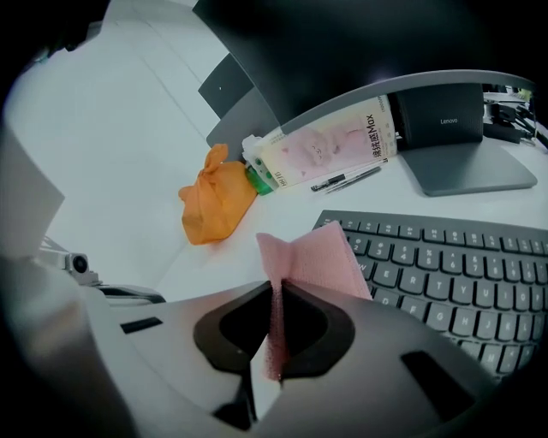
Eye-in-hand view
Operator: I'm trying to figure out how much farther back point (178, 270) is than the orange bag at pixel (213, 201). Any idea? Answer in mm. Number only.
Robot: 62
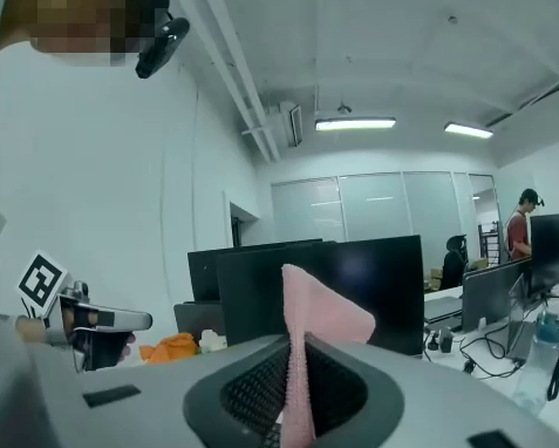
Operator: I'm trying to figure out how much farther back point (227, 282) is than point (321, 253). Any idea? Answer in mm. Number only.
Robot: 62
